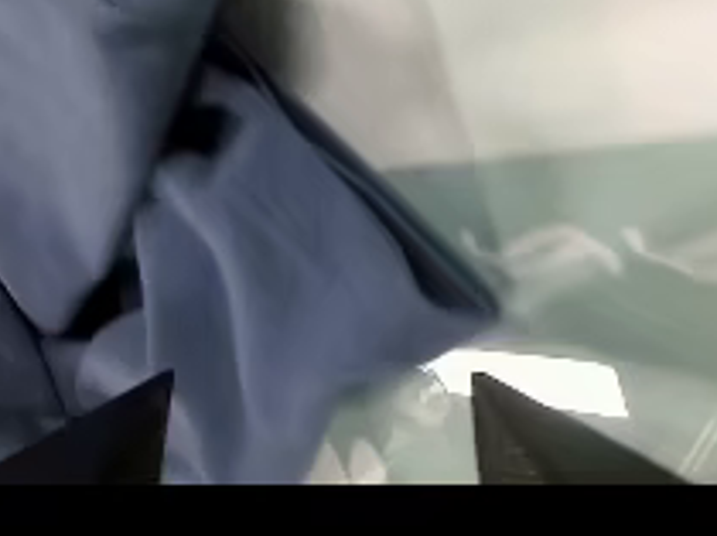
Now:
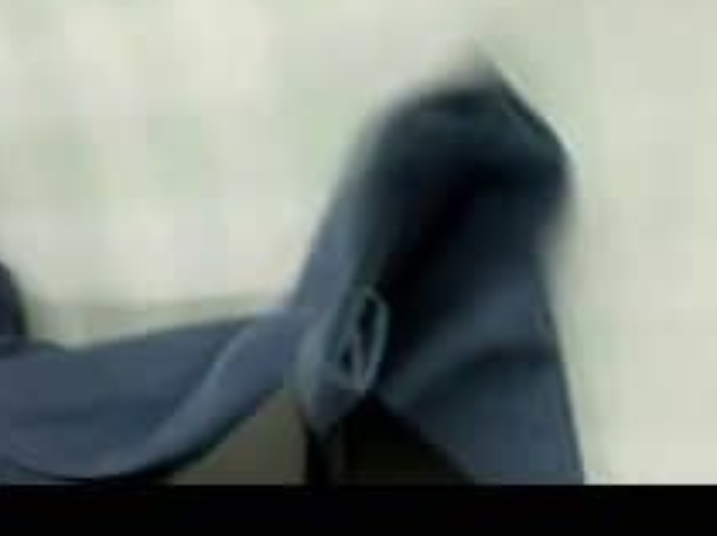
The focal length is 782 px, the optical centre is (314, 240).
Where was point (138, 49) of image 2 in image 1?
out of view
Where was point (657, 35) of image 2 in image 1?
out of view
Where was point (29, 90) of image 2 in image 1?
out of view
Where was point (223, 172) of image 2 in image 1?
out of view
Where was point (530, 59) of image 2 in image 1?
out of view
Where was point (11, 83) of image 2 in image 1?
out of view
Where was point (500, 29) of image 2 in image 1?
out of view
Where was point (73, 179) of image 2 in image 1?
out of view
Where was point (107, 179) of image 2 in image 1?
out of view
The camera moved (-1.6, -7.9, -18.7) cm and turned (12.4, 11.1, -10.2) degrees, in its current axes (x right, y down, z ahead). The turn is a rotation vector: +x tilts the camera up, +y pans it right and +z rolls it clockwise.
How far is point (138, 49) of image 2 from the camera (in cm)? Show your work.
Same point in image 1: out of view, so can't triangulate
Estimated depth: about 34.9 cm
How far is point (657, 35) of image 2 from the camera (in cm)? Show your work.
Same point in image 1: out of view, so can't triangulate
Estimated depth: about 22.5 cm
